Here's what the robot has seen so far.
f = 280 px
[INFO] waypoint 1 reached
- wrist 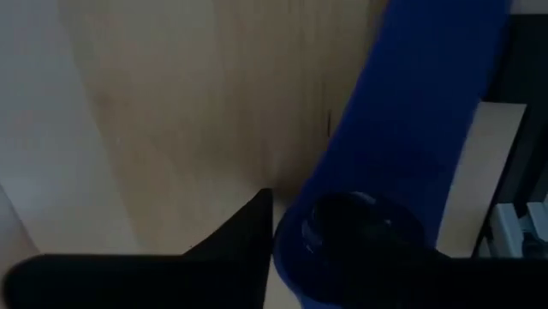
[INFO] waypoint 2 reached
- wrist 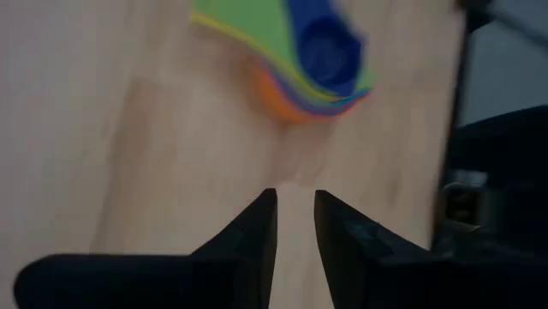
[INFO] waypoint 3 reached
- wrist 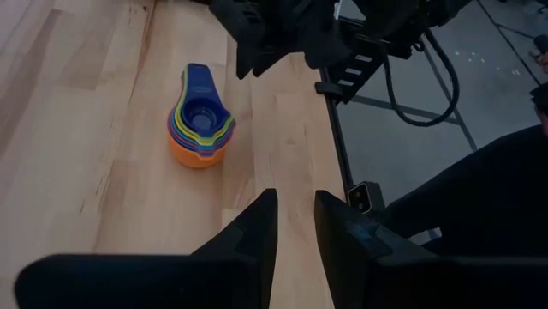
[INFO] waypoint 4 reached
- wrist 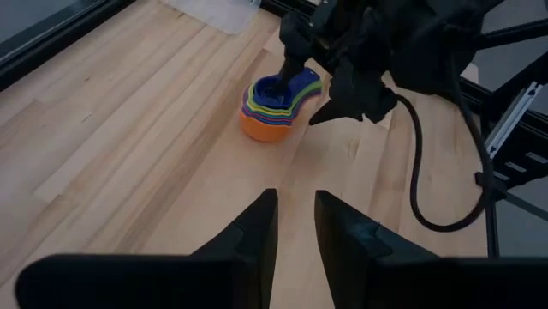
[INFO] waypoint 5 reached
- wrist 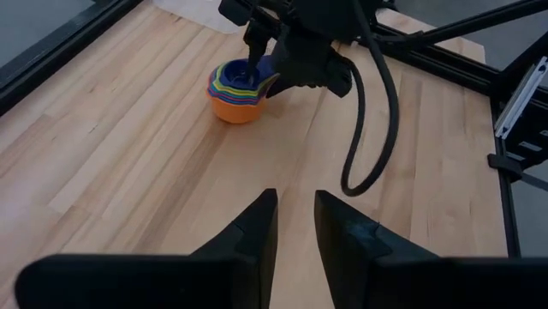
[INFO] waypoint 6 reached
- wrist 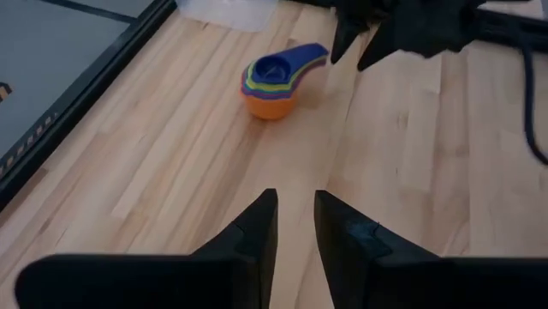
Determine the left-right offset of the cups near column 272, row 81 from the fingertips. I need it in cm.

left 1.6

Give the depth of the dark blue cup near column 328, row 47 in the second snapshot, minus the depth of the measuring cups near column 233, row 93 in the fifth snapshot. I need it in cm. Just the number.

-16.5

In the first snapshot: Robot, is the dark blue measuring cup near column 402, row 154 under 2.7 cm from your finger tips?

No

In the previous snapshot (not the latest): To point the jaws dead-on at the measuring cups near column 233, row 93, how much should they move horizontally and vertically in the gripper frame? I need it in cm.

left 6.9 / up 0.9

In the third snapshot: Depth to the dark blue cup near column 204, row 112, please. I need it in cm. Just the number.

35.5

